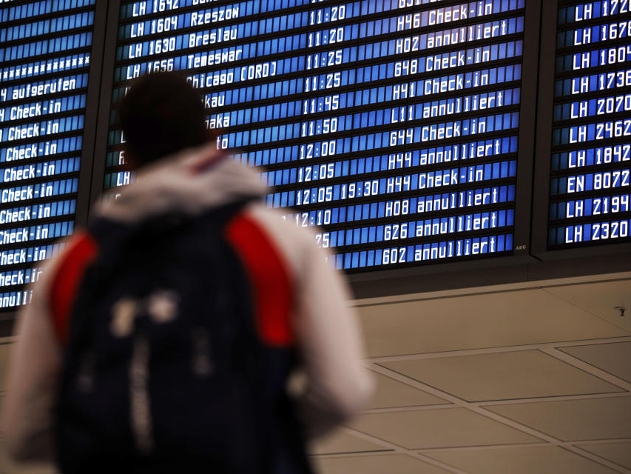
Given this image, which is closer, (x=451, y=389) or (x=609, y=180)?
(x=609, y=180)

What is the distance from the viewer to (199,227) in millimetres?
2754

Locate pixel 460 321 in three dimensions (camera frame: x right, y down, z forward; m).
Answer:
(0.54, 0.32, 8.14)

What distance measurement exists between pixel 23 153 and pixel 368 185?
1.96 meters

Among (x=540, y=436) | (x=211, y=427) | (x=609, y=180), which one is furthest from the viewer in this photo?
(x=540, y=436)

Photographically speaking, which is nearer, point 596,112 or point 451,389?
point 596,112

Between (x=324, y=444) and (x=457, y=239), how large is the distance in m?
3.92

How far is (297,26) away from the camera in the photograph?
803cm

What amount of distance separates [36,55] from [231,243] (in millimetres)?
6424

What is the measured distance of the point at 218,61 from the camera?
8.25m

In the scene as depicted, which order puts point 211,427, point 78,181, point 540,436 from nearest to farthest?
point 211,427, point 78,181, point 540,436

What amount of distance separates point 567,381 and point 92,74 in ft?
7.87

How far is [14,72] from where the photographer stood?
29.7 feet

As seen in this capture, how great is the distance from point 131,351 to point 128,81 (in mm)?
6053

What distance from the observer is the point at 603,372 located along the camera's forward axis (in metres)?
9.05

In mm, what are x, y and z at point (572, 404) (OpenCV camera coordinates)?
(1142, 742, 9696)

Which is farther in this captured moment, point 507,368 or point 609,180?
point 507,368

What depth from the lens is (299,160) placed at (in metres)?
7.78

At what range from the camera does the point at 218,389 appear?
255cm

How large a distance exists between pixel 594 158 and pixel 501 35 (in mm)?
628

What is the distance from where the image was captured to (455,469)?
11639 mm

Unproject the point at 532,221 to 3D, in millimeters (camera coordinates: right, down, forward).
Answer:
(692, -51, 6934)

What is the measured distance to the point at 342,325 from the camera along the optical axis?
2699mm
